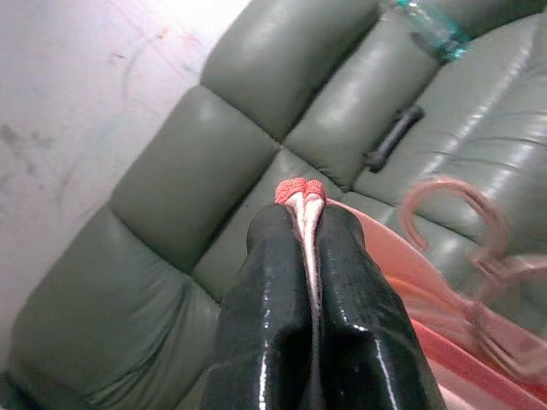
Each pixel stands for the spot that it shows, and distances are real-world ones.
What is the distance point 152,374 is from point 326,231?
1.057m

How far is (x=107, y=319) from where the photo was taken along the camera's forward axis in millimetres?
962

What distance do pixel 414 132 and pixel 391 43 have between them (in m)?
0.288

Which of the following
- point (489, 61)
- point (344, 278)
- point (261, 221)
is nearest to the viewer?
point (344, 278)

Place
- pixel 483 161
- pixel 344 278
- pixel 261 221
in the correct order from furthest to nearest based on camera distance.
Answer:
pixel 483 161 → pixel 261 221 → pixel 344 278

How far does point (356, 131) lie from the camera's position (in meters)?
0.971

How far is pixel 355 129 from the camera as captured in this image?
0.971 meters

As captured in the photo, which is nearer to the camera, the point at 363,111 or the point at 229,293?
the point at 229,293

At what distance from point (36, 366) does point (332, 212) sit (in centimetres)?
123.2

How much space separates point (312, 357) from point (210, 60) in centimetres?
114.0

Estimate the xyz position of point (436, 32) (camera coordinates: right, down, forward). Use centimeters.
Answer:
(43.4, -47.5, 94.3)

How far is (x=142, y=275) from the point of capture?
0.997 meters

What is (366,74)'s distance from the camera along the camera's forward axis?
98.2 cm

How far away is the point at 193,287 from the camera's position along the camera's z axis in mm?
1044

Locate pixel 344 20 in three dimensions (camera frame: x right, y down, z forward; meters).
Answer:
(0.193, -0.531, 0.992)

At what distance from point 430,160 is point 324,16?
51.3 cm

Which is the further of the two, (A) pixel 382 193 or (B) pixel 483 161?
(A) pixel 382 193

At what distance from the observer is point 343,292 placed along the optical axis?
6.2 centimetres

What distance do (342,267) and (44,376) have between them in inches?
49.19

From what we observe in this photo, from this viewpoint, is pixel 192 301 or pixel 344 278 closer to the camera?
pixel 344 278

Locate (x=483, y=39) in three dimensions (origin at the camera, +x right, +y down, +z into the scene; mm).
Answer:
(537, -433, 900)

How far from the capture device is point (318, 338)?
0.066m

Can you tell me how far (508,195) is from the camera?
586 mm
